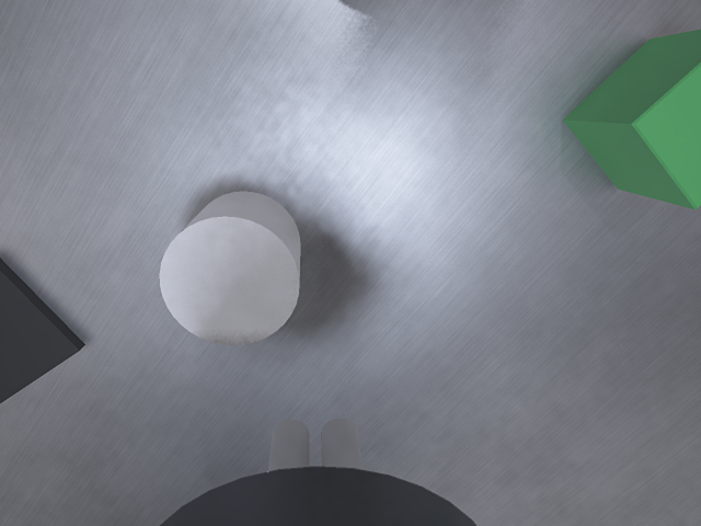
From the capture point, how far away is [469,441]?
302mm

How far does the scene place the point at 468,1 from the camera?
8.28 inches

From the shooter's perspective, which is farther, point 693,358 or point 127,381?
point 693,358

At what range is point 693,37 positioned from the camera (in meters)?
0.196

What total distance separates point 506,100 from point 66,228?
24.1cm

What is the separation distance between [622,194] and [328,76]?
0.173 metres

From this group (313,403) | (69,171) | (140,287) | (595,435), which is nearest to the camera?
(69,171)

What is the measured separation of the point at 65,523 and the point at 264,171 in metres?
0.289

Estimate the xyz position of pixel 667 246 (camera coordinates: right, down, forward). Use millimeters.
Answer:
(181, -10, 265)

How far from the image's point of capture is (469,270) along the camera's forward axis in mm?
258

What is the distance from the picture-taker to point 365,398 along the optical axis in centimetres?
28.2

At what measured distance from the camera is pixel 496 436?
30.2 centimetres

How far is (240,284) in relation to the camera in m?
0.187

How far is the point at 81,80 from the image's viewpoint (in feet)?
0.665

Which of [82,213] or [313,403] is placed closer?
[82,213]

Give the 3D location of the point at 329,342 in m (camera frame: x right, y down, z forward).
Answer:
(-0.013, 0.048, 0.265)

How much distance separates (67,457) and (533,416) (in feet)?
1.020
